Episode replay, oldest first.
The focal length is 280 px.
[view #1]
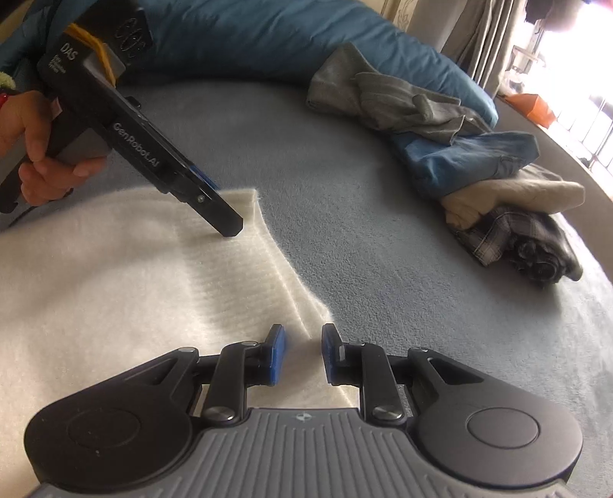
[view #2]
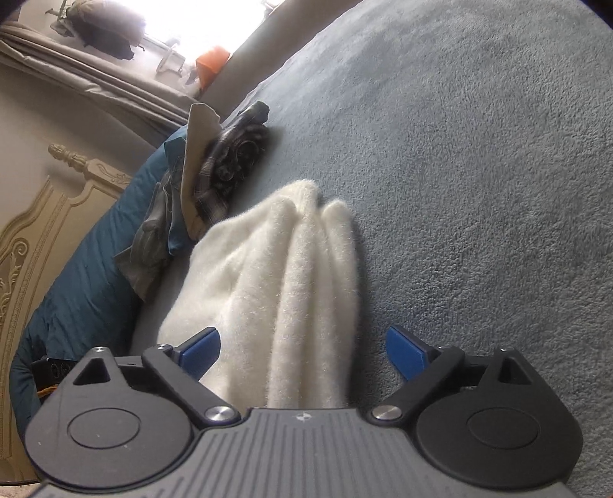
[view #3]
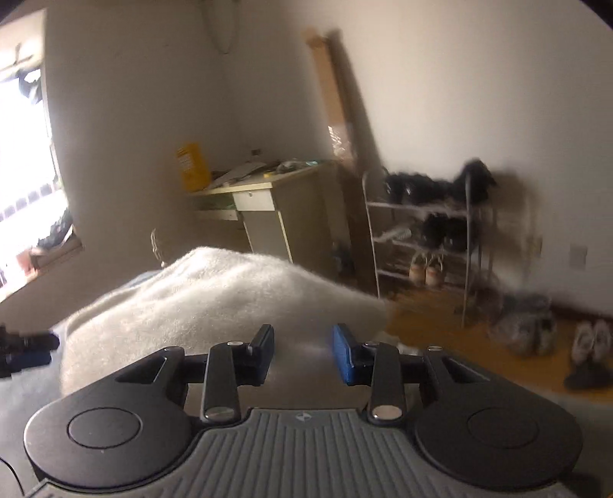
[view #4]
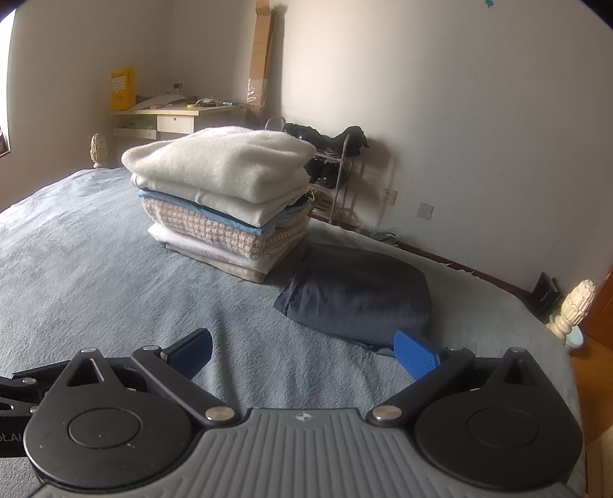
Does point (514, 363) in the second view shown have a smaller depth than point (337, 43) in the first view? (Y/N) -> Y
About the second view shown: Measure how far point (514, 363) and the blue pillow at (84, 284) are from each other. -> ~95 cm
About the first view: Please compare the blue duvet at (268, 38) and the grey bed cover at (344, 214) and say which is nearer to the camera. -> the grey bed cover
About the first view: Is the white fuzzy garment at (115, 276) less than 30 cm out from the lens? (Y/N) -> Y
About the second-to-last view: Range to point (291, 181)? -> ~126 cm
